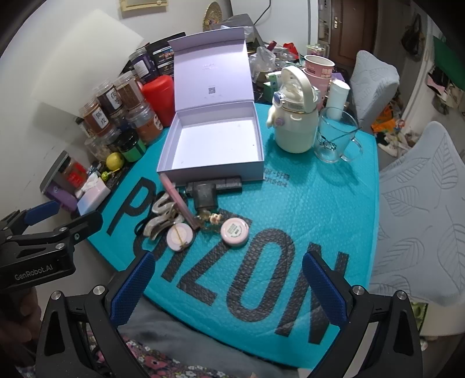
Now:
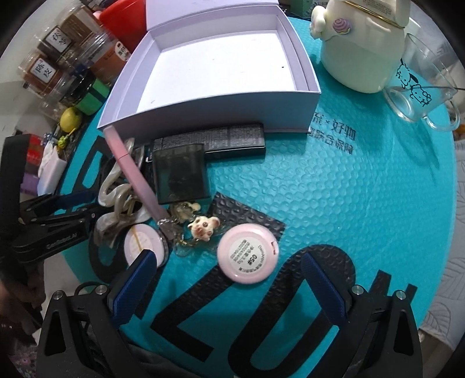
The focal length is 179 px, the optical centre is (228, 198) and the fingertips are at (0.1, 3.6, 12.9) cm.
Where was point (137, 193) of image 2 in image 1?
[179, 207]
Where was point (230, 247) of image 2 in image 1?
[226, 227]
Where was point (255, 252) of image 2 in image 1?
[238, 228]
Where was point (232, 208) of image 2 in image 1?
[226, 214]
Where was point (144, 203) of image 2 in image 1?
[182, 212]
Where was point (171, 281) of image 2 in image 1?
[194, 253]
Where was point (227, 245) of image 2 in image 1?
[225, 226]
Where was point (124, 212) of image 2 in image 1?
[170, 216]
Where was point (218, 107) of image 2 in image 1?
[221, 169]
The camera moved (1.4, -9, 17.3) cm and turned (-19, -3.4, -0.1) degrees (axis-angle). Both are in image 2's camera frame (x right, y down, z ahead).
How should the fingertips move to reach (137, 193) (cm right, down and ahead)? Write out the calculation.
Same point in image 1: (179, 207)
Lens distortion: too large to triangulate
Depth by eye ≈ 15.0 cm
Right of the camera ≈ -8.5 cm
Down from the camera ≈ -0.4 cm
Offset = (right, down, depth) − fingertips = (-8.5, -0.4, 15.0) − (0.1, 3.6, 12.9) = (-8.6, -4.0, 2.1) cm
Is that point where the fingertips would close? no
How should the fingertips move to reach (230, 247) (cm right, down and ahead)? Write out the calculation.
Same point in image 1: (226, 227)
Lens distortion: small
With the camera's turn undone = (226, 227) rotated by (19, 3.4, 0.1) degrees = (237, 167)
Disparity in y = 167 − 247 = -80 px
Pixels from centre = 167 − 198 = -31 px
Depth = (focal length × move down − pixels from centre × move ahead) / disparity = (179 × (-9) − (-31) × 17.3) / (-80) = (-1611 − (-536.3)) / (-80) = -1074.7 / (-80) = 13.4 cm
Right of the camera = (x − centre x) × depth / focal length = (230 − 228) × 13.4 / 179 = 0.1 cm
Down from the camera = (y − centre y) × depth / focal length = (247 − 198) × 13.4 / 179 = 3.7 cm
Offset = (right, down, depth) − fingertips = (0.1, 3.7, 13.4) − (0.1, 3.6, 12.9) = (0.0, 0.1, 0.5) cm
Is that point where the fingertips would close? yes
